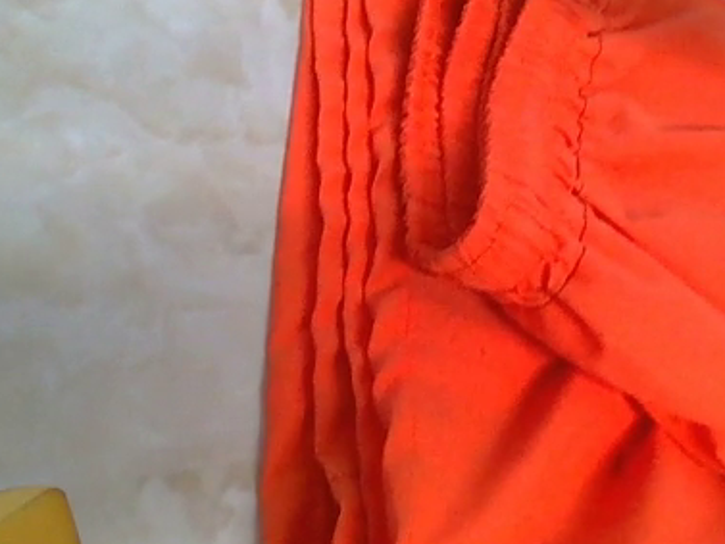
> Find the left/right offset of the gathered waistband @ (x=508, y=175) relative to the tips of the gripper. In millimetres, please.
19 mm right or so.
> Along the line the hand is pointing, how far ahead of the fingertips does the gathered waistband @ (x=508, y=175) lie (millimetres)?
I'd say 179 mm.
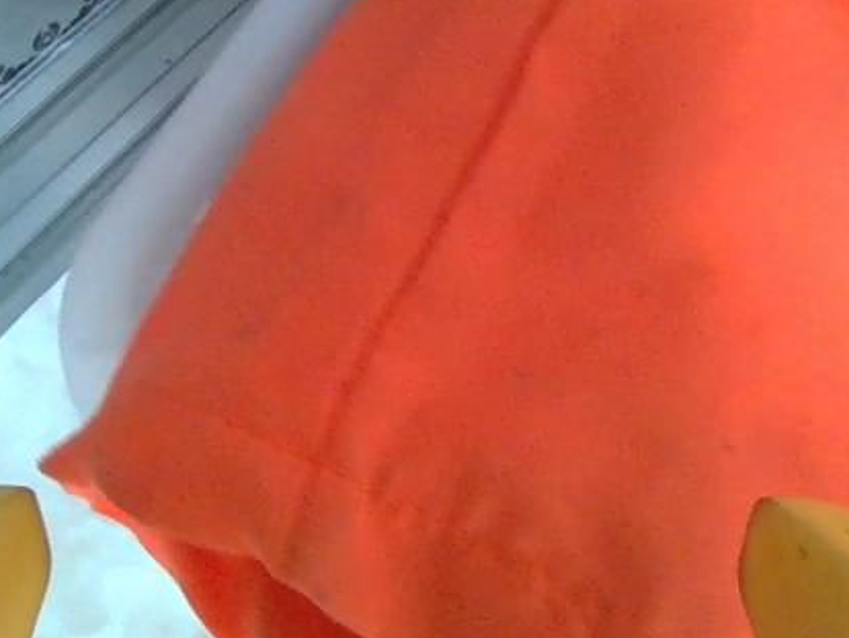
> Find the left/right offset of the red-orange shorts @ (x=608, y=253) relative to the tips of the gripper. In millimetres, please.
31 mm right or so.
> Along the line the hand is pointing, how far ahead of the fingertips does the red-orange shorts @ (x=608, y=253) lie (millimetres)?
I'd say 37 mm.
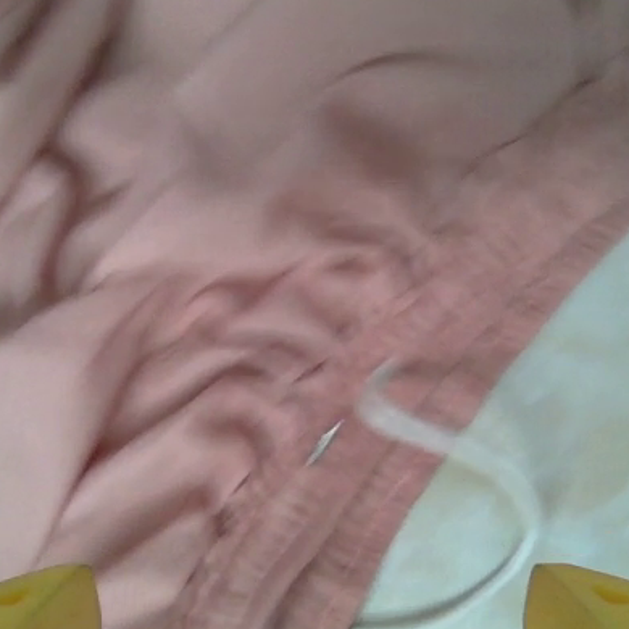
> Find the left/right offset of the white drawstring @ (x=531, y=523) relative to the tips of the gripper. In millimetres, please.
80 mm right or so.
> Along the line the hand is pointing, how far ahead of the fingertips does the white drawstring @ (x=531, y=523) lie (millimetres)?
I'd say 109 mm.
